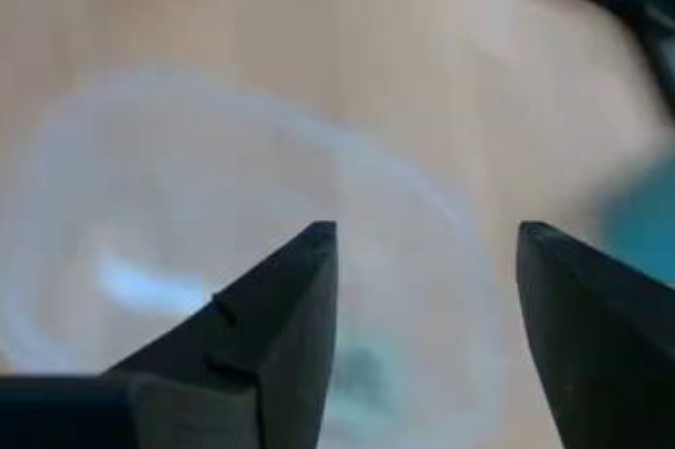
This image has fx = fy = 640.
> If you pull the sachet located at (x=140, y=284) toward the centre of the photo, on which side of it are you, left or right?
right
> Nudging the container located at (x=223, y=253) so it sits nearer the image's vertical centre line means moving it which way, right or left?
right
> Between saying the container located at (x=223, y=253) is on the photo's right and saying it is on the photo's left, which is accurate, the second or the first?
the second
